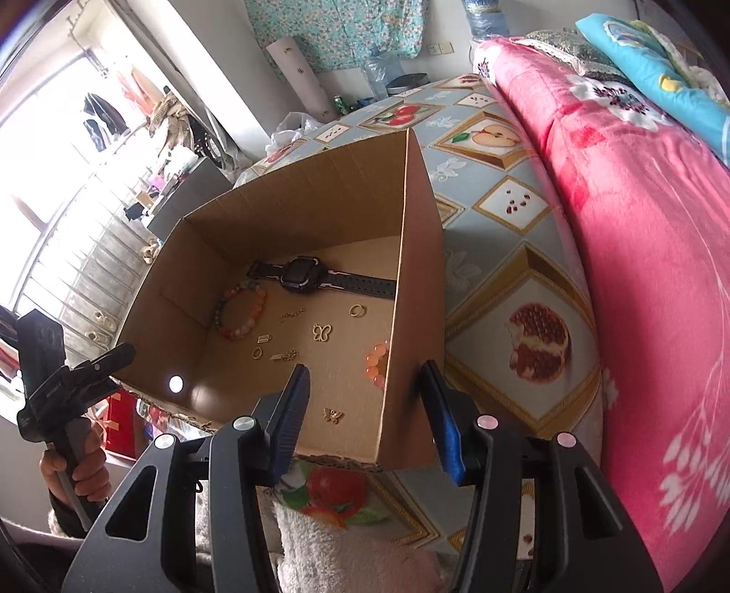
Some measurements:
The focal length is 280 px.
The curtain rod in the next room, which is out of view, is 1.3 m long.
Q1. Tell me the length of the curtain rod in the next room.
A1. 1.3 m

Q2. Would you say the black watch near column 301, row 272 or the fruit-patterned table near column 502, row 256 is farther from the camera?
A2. Measured from the camera, the farther of the black watch near column 301, row 272 and the fruit-patterned table near column 502, row 256 is the black watch.

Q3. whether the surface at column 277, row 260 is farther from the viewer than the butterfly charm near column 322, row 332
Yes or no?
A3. yes

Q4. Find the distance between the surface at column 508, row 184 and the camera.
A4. Along the camera's viewing axis, the surface at column 508, row 184 is 9.9 inches out.

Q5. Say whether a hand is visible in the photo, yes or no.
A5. Yes, at the left.

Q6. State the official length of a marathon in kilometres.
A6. A marathon is 42.195 kilometres long.

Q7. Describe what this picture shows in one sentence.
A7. A gripper faces an open cardboard box holding a dark watch, beaded bracelets and small metal charms, on a table with a fruit-patterned cover beside a pink blanket.

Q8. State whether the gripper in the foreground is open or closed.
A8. The gripper is open.

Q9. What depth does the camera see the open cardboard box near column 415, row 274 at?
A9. The camera's distance to the open cardboard box near column 415, row 274 comes out to 5.6 inches.

